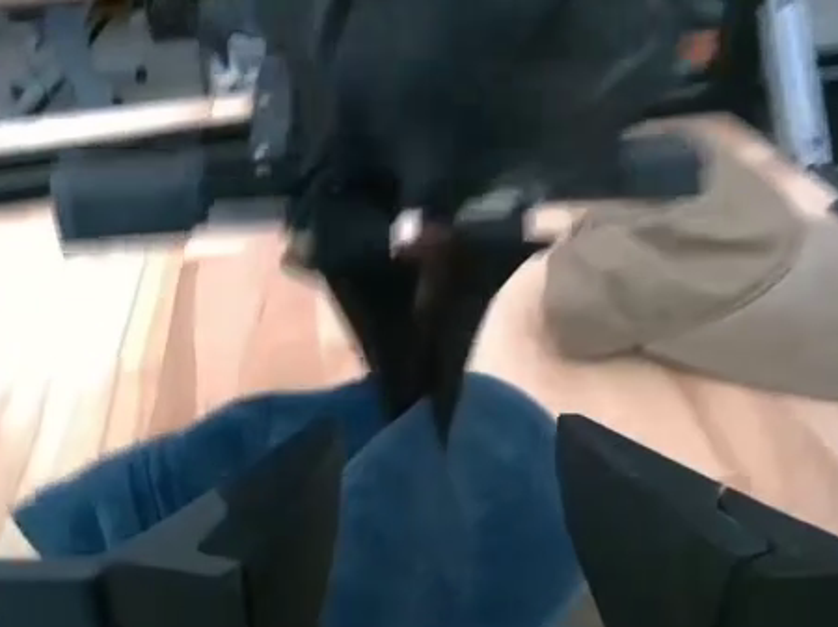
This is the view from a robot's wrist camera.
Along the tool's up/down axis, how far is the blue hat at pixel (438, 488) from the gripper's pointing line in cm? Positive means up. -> -4.6
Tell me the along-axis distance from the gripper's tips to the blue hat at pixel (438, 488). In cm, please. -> 5.5
